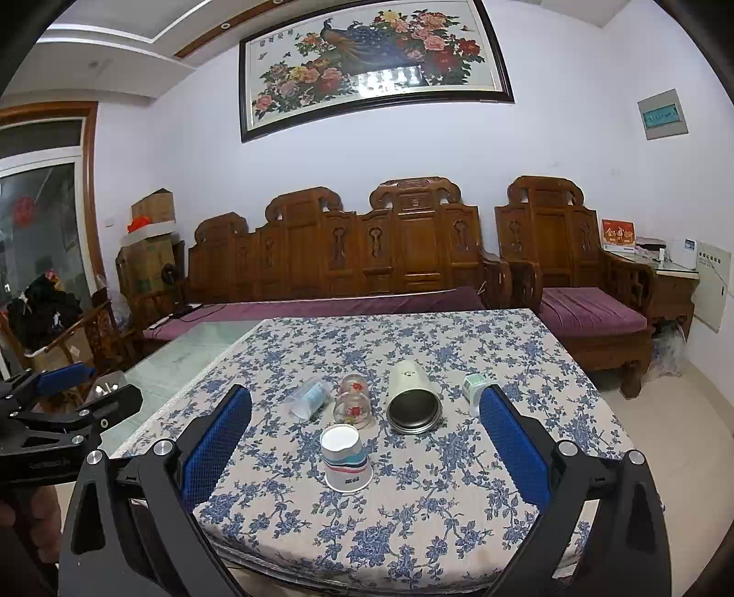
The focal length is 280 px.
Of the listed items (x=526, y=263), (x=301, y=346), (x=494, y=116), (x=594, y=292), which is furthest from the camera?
(x=494, y=116)

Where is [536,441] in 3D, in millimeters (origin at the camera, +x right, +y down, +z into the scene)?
(55, 43, 72)

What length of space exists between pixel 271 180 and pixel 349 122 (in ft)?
2.11

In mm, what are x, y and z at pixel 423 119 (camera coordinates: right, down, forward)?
(345, -1124, 1378)

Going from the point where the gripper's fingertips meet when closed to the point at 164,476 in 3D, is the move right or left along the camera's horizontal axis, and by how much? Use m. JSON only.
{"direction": "left", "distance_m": 0.056}

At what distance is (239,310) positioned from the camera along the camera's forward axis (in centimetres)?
165.7

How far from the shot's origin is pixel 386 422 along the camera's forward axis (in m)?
0.48

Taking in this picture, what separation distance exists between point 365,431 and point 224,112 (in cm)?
231.1

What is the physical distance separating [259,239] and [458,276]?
1300 mm

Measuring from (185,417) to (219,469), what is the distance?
58.4 centimetres

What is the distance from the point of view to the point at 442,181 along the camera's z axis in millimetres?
1453

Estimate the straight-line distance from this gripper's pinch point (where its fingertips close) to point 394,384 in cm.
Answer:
35.0

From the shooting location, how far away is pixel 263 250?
1.78 meters

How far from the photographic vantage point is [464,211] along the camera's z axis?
1.46 m

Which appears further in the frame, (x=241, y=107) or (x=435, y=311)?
(x=241, y=107)

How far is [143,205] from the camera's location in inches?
67.41

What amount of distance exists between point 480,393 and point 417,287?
3.795ft

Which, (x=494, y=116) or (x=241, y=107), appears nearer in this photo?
(x=494, y=116)

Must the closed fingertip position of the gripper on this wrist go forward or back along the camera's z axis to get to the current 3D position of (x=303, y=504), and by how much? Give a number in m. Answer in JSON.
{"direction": "forward", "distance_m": 0.192}

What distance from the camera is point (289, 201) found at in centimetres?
168.4

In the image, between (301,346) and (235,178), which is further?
(235,178)

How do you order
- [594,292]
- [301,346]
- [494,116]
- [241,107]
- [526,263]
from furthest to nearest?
[241,107]
[494,116]
[594,292]
[526,263]
[301,346]

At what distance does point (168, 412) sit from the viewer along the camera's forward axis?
525 millimetres

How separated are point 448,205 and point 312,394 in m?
1.35

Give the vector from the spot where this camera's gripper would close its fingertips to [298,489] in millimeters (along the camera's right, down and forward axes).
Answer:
(-99, 228, 218)

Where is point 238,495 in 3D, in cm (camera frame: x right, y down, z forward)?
(-19.2, 28.2, 32.9)

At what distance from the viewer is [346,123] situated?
4.841ft
